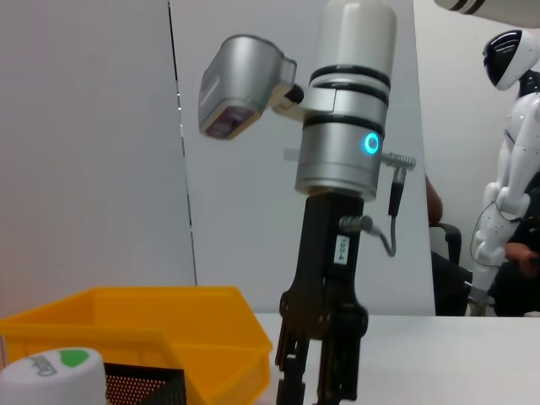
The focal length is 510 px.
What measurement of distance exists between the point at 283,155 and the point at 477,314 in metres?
1.40

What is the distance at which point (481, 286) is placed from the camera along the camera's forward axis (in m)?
1.90

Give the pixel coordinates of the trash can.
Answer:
[126,321]

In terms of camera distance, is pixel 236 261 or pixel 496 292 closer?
pixel 236 261

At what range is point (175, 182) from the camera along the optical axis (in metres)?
0.89

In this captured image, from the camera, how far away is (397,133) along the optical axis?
0.80 meters

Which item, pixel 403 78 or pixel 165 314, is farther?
pixel 403 78

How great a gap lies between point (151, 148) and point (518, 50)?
155.9 cm

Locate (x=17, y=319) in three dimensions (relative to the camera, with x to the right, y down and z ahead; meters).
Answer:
(-0.233, 0.108, 0.488)

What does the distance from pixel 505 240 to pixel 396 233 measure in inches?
48.74

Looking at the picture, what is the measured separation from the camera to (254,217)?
2.898ft

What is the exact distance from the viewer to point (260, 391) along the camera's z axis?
1.605 ft

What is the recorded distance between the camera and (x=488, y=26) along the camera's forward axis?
2374 millimetres

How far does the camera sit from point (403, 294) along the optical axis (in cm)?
81.9

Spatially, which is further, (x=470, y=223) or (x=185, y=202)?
(x=470, y=223)

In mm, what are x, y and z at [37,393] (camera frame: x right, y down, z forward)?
(-68, 56, 155)

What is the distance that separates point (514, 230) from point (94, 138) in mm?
1620

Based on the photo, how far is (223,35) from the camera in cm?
87.5
